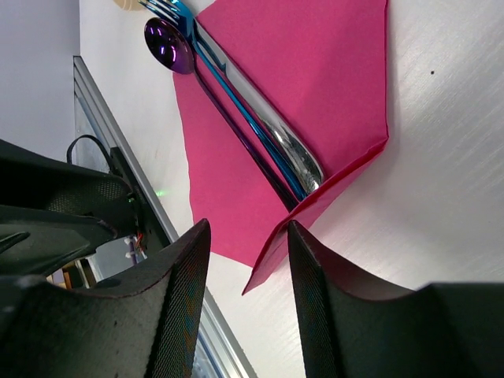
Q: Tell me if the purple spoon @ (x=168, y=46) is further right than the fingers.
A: No
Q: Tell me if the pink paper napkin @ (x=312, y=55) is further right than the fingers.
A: Yes
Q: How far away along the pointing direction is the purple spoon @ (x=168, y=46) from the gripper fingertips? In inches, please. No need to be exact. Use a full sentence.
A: The approach depth from the fingertips to the purple spoon @ (x=168, y=46) is about 6 in.
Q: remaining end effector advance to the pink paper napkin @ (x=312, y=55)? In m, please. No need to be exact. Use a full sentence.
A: Only counting the approach direction, the pink paper napkin @ (x=312, y=55) is forward of the fingertip plane by 0.08 m.
